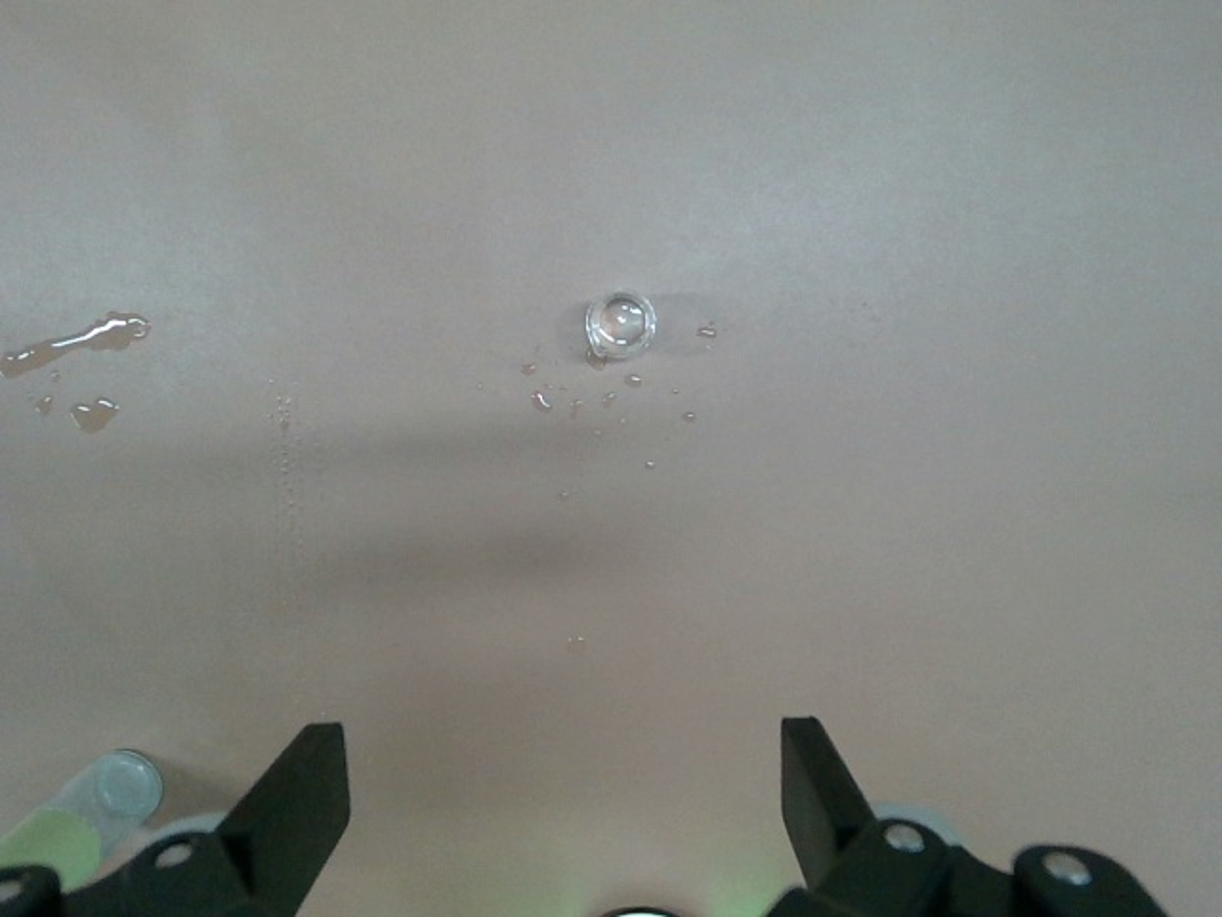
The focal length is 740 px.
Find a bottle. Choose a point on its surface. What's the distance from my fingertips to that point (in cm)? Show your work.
Where the fingertips would meet: at (566, 730), depth: about 16.4 cm
Bottle: at (107, 801), depth: about 64.4 cm
Ahead = object depth - fingertip depth = 64.4 - 16.4 = 48.0 cm
Right of the fingertips: about -43.5 cm
Down from the fingertips: about 23.9 cm
Total distance = sqrt(ahead^2 + right^2 + down^2) = sqrt(48.0^2 + (-43.5)^2 + 23.9^2) = 69.0 cm
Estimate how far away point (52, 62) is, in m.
0.569
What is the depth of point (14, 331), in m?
0.614
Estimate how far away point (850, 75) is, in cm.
55.6
